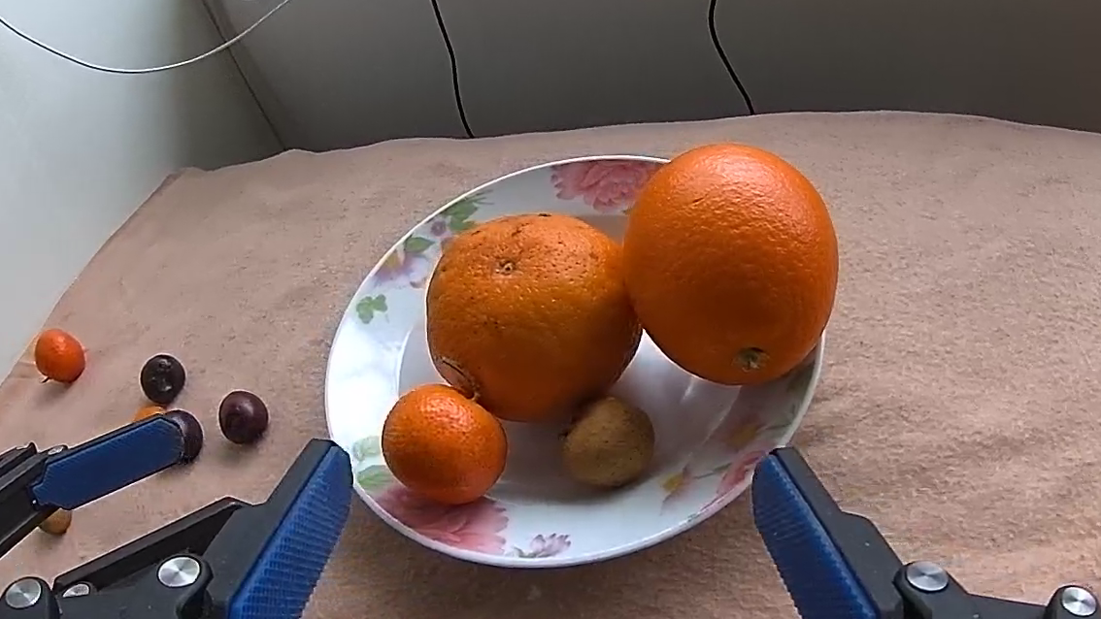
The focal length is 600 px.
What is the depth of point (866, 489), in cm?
16.1
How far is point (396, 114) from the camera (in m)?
0.54
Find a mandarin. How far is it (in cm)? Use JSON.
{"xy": [445, 442], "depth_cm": 15.7}
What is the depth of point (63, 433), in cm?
28.0
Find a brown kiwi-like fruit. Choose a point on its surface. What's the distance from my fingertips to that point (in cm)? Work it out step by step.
Where the fingertips would meet: at (552, 457), depth ≈ 12.9 cm
Brown kiwi-like fruit: at (608, 442), depth ≈ 16.7 cm
Ahead = object depth − fingertip depth = 16.7 − 12.9 = 3.8 cm
Right of the fingertips ≈ 1.6 cm
Down from the fingertips ≈ 0.7 cm
Straight-line distance = √(ahead² + right² + down²) = √(3.8² + 1.6² + 0.7²) = 4.2 cm
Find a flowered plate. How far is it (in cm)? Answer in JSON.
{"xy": [389, 302], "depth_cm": 24.2}
